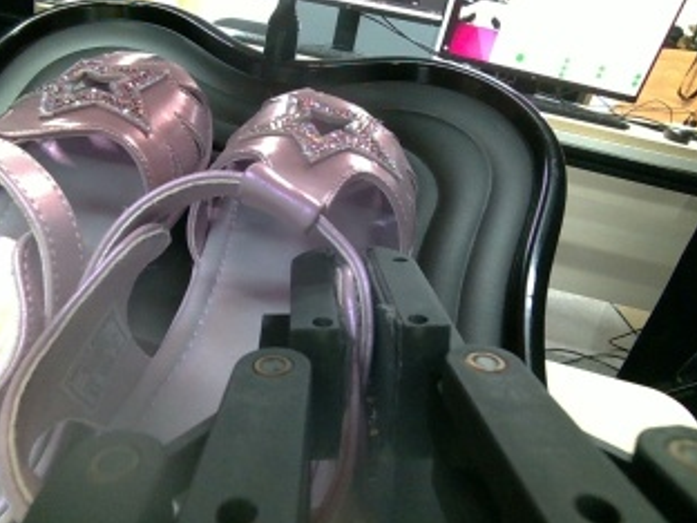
depth at the spot at pixel <474, 56> (centimetres)	154.7
range offset the spot at pixel <512, 83> behind the spot at pixel <403, 269> (centimetres)	146.9
the spot at pixel <662, 148> depth (centimetres)	118.2
depth of the spot at pixel <430, 148> (centimetres)	23.0
